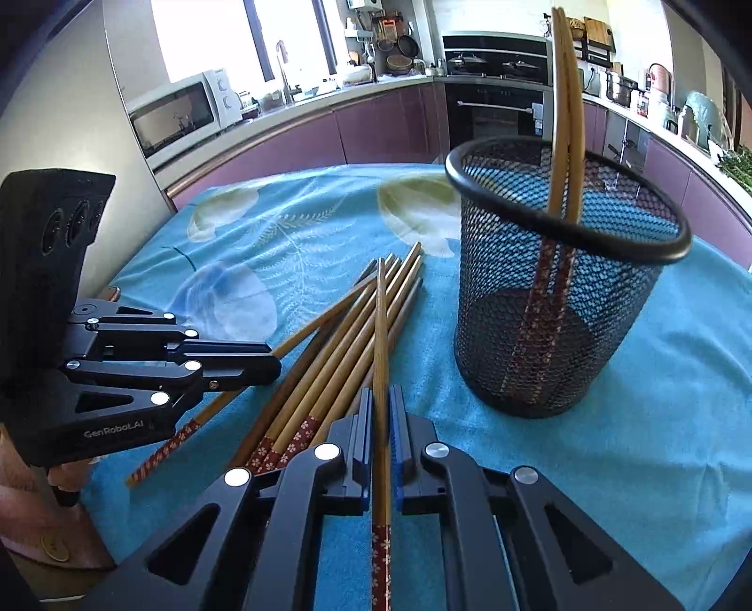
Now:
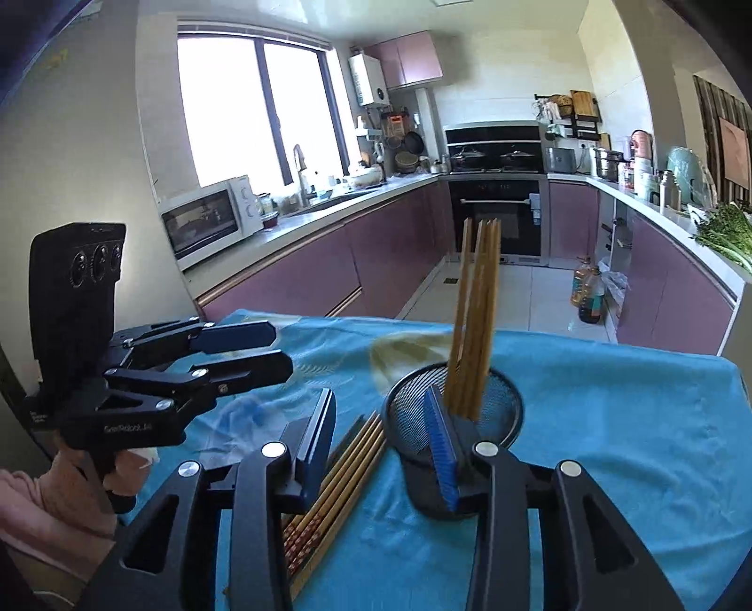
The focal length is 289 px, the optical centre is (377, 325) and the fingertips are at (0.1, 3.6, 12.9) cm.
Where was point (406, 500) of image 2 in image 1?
[461, 386]
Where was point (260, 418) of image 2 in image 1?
[224, 285]
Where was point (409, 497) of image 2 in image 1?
[465, 381]
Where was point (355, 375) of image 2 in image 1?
[358, 219]
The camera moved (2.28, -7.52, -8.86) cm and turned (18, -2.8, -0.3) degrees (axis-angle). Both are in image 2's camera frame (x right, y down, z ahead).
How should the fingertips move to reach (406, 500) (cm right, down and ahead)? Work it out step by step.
Same point in image 1: (461, 386)
Lens distortion: significant, but it mostly cancels in the depth
Corrected for the turn = (461, 386) rotated by (-18, 2.8, 0.3) degrees = (488, 494)
Shift in x = 488 − 406 = 82 px
Pixels from centre = 488 − 377 = 111 px
Depth = (focal length × move right − pixels from centre × move ahead) ÷ shift = (289 × 2.28 − 111 × (-8.86)) ÷ 82 = (658.92 − (-983.46)) ÷ 82 = 1642.38 ÷ 82 = 20.0 cm
Right of the camera ≈ 2.3 cm
Down from the camera ≈ 14.0 cm
Offset = (right, down, depth) − fingertips = (2.3, 14.0, 20.0) − (0.1, 3.6, 12.9) = (2.2, 10.4, 7.1) cm
Between the fingers? no
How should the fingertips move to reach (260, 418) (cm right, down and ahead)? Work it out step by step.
Same point in image 1: (224, 285)
Lens distortion: too large to triangulate
Estimated depth ≈ 31.1 cm
Right of the camera ≈ -13.9 cm
Down from the camera ≈ 11.1 cm
Offset = (right, down, depth) − fingertips = (-13.9, 11.1, 31.1) − (0.1, 3.6, 12.9) = (-14.0, 7.5, 18.2) cm
Between the fingers? no
